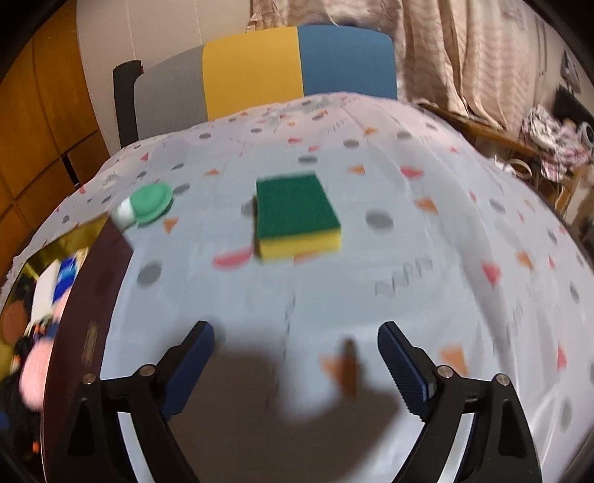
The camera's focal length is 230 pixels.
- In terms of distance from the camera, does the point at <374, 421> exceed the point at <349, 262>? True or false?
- False
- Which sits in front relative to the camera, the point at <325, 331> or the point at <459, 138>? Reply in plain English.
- Pretty sure it's the point at <325, 331>.
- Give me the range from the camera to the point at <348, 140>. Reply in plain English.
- 0.371 m from the camera.
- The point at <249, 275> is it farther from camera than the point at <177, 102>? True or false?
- False
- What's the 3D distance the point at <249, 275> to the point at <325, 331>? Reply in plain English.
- Roughly 0.078 m.
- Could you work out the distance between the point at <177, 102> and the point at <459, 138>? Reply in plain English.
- roughly 1.009 m
